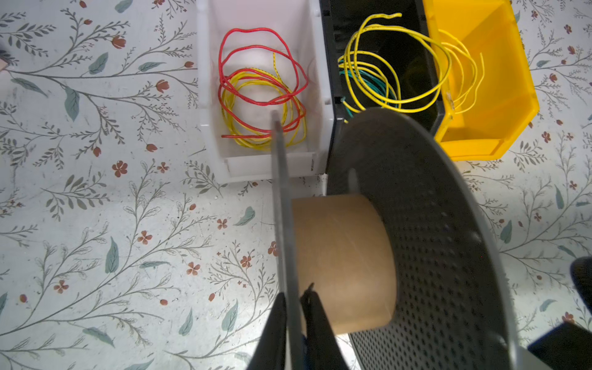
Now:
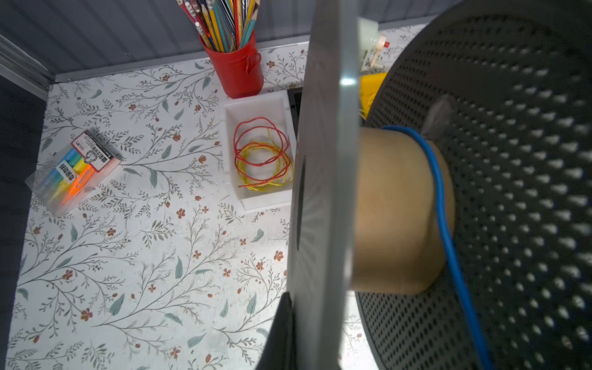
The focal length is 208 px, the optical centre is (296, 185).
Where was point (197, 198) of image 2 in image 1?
[150, 147]
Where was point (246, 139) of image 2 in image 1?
[239, 62]
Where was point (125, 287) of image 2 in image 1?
[8, 283]
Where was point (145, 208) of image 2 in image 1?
[55, 153]
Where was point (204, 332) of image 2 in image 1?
[151, 357]
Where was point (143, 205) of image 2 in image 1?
[50, 148]
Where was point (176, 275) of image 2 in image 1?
[107, 268]
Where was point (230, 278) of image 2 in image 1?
[198, 278]
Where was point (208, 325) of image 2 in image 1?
[159, 346]
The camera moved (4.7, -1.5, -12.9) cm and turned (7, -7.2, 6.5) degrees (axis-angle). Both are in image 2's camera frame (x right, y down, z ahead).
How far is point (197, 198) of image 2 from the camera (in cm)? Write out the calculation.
Same point in image 1: (150, 147)
Lens distortion: small
Corrected for the turn = (150, 147) rotated by (-7, 7.2, -6.5) degrees = (186, 189)
Shift in x = 186 - 197 = -11 px
Pixels from centre = 186 - 296 = -110 px
Depth = (focal length × move right - pixels from centre × move ahead) / shift = (208 × 4.7 - (-110) × (-12.9)) / (-11) = (977.6 - 1419) / (-11) = -441.4 / (-11) = 40.1 cm
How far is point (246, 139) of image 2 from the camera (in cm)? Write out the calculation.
Same point in image 1: (239, 62)
Lens distortion: small, but non-square pixels can throw off triangulation
Depth ≈ 40.8 cm
